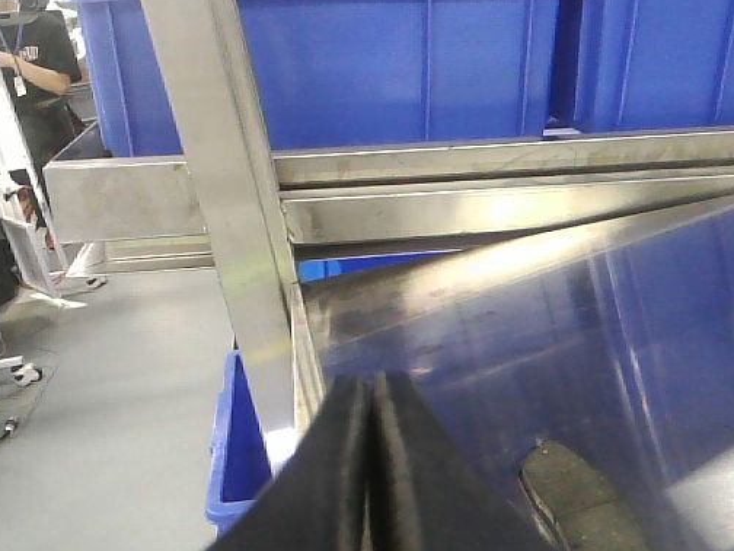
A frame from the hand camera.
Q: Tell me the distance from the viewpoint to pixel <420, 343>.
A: 48.5 cm
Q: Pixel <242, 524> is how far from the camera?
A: 7.7 cm
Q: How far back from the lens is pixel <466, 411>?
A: 40.6 cm
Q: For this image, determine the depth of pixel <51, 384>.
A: 218.5 cm
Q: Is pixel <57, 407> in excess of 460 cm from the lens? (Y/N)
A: N
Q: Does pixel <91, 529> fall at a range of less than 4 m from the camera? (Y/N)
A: Y
